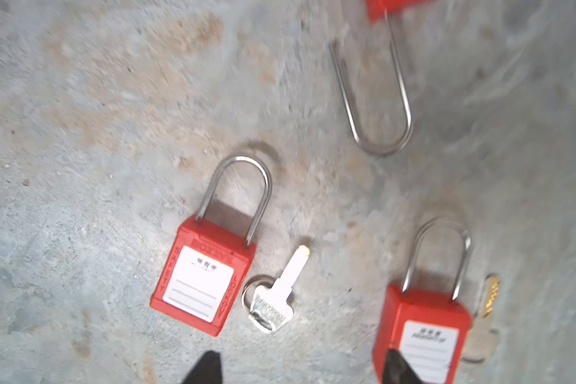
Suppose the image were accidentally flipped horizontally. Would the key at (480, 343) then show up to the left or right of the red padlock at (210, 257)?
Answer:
Left
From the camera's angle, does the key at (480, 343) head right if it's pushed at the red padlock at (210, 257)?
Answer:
No
